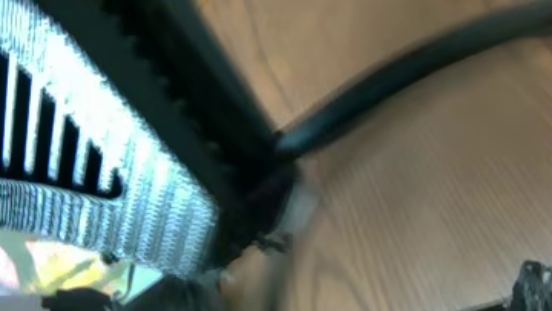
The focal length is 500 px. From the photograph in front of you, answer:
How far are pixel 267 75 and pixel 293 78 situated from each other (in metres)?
0.07

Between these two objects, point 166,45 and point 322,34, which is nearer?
point 166,45

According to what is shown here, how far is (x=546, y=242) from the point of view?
0.24 meters

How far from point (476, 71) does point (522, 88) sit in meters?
0.04

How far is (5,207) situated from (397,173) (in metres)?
0.29

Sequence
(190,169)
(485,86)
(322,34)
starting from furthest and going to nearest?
(322,34)
(485,86)
(190,169)

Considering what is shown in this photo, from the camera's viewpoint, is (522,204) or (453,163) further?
(453,163)

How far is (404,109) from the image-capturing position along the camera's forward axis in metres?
0.35

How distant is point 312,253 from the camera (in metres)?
0.41

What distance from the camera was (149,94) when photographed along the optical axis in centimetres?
6.6

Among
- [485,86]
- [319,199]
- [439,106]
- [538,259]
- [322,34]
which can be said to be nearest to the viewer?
[538,259]

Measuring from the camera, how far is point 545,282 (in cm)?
7.9

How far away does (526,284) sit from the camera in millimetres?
84

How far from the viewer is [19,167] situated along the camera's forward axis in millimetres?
80

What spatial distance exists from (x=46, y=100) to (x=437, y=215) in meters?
0.27

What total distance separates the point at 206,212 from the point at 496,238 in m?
0.24

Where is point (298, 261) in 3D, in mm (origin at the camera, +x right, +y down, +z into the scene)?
(20, 90, 427)

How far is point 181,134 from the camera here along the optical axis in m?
0.07

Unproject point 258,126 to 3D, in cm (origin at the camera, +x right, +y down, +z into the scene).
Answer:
(-0.2, -0.4, 7.3)

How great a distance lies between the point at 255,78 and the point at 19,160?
52.8 centimetres

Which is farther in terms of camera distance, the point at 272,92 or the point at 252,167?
the point at 272,92

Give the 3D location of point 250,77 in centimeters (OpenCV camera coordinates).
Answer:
(-2.9, -9.5, 60.9)

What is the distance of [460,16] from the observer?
0.33m
